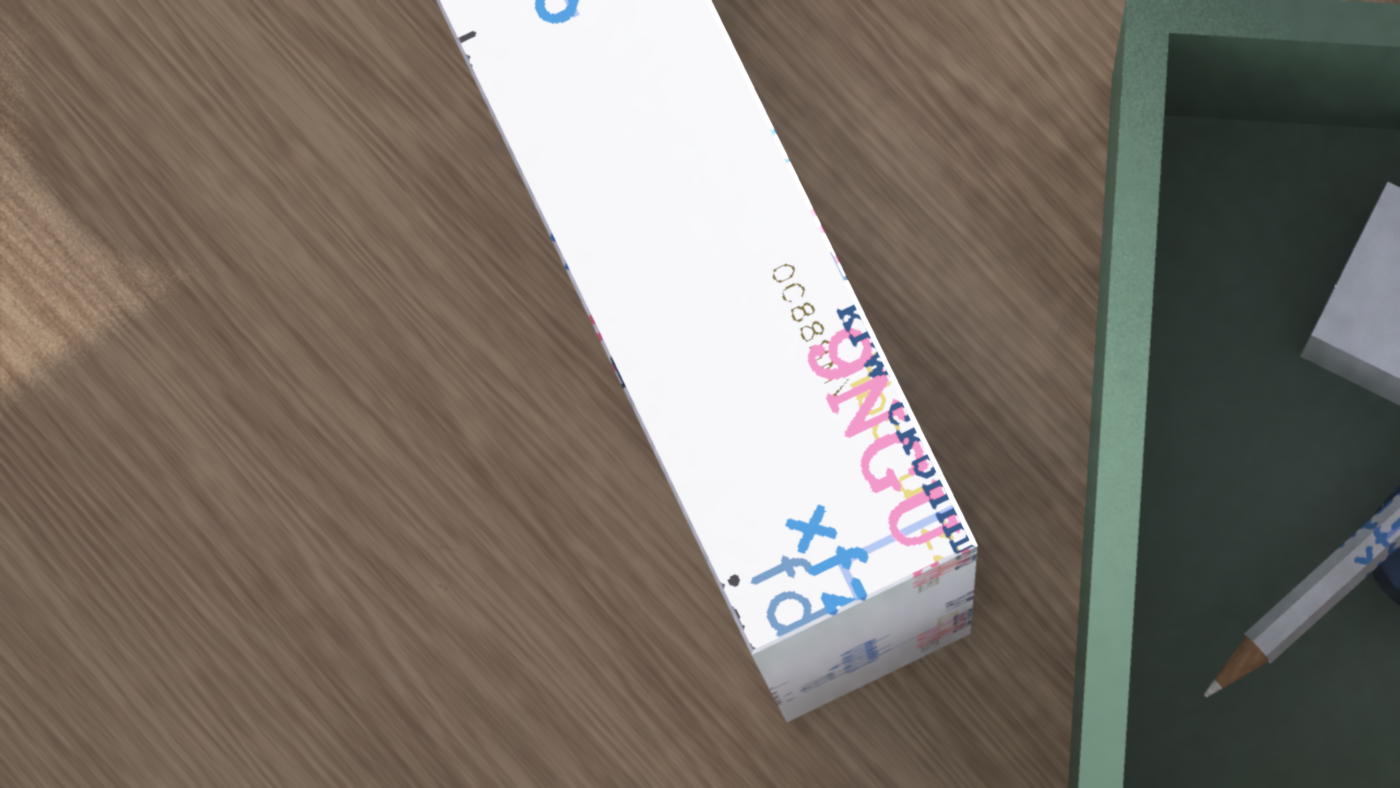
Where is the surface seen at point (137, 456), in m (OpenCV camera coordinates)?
(-0.148, 0.016, 1.405)

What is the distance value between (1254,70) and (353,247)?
24.7 cm

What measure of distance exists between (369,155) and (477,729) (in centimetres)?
15.4

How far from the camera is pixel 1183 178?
1.40m

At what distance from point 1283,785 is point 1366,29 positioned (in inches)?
8.34

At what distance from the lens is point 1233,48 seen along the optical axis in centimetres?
129.9

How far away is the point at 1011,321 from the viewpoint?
1399mm

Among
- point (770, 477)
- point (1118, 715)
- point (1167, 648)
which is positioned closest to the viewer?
point (770, 477)

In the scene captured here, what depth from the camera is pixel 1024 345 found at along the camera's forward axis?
1.40m

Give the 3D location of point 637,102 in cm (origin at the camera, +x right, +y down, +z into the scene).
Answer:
(-1.3, -6.2, 114.4)

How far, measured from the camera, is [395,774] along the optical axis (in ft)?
4.57

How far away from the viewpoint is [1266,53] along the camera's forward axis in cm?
130.3

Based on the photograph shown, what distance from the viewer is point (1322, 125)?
4.588 feet

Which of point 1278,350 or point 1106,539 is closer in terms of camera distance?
point 1106,539

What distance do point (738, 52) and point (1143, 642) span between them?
7.42 inches

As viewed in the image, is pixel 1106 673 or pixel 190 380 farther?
pixel 190 380

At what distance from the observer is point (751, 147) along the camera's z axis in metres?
1.14

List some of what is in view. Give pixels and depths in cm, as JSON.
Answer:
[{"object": "box", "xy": [730, 333], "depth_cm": 113.7}]
